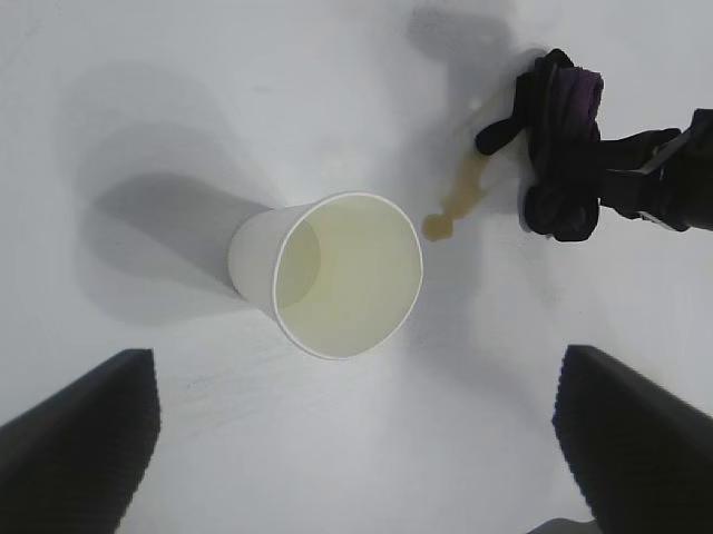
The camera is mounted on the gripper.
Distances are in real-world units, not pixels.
Please estimate how far the spot at x=423, y=348 lies from the spot at x=166, y=308.

16.2 centimetres

Please estimate how far the spot at x=448, y=518 lies from the spot at x=146, y=40.

33.2 centimetres

Please estimate how far the spot at x=380, y=516 lies from the spot at x=663, y=165.

25.3 centimetres

